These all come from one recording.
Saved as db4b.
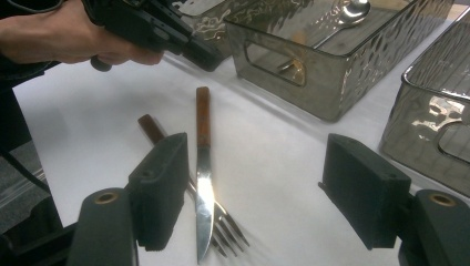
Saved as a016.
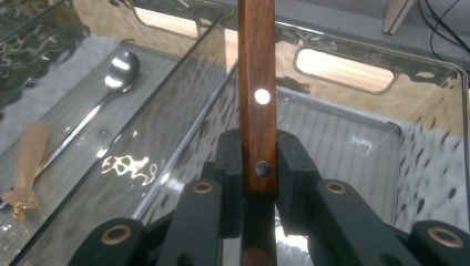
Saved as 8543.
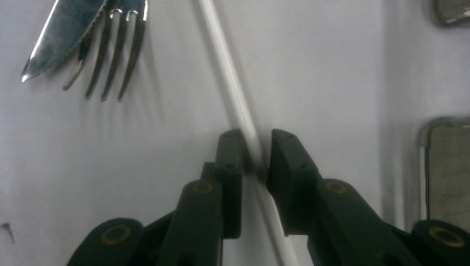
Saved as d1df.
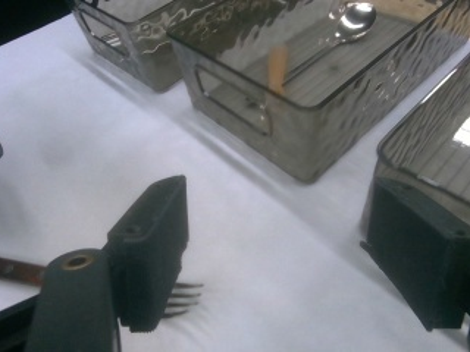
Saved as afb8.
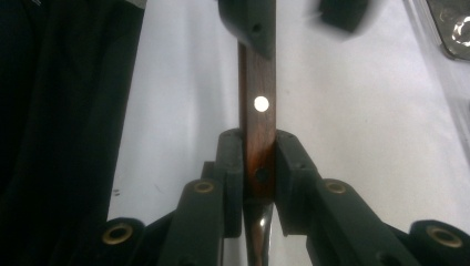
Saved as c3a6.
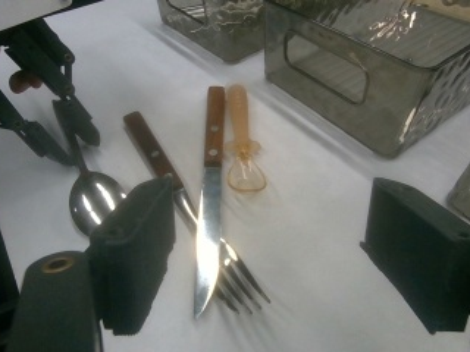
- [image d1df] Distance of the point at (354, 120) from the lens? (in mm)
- about 226 millimeters
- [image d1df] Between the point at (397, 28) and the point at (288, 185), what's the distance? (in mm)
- about 243 millimeters
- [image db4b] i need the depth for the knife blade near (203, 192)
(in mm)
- about 214 millimeters
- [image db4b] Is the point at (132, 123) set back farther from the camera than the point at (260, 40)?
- yes
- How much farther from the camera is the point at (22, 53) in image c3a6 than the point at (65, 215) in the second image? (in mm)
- 86 millimeters
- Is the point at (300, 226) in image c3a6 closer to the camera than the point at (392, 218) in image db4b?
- no
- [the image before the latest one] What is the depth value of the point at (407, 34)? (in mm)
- about 201 millimeters
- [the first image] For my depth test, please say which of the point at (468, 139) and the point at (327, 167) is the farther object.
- the point at (468, 139)
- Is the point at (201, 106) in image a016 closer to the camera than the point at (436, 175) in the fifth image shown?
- no
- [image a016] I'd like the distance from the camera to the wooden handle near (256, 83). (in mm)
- about 91 millimeters
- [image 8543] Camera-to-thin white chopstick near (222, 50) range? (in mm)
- about 107 millimeters
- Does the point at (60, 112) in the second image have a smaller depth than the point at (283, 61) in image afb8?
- no
